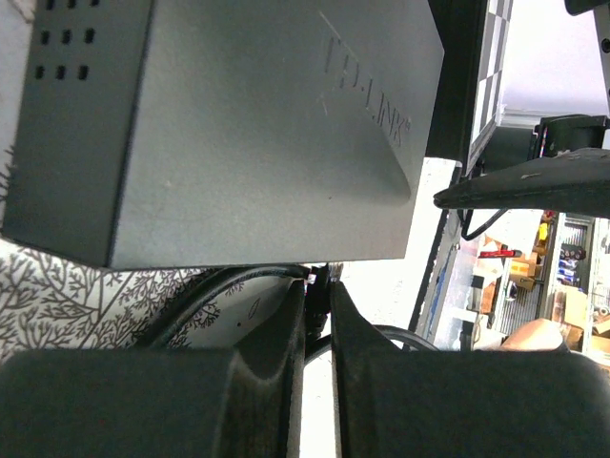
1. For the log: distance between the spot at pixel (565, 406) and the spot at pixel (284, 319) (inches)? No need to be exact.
approx 3 inches
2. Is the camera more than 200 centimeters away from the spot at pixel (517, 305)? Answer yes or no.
Yes
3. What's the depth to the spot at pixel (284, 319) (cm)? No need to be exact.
10 centimeters or so.
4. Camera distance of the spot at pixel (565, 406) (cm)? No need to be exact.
The depth is 3 centimeters.
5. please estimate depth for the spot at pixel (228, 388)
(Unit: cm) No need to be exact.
Somewhere near 3 centimeters.
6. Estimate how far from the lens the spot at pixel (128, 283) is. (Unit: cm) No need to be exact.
Estimated at 9 centimeters.
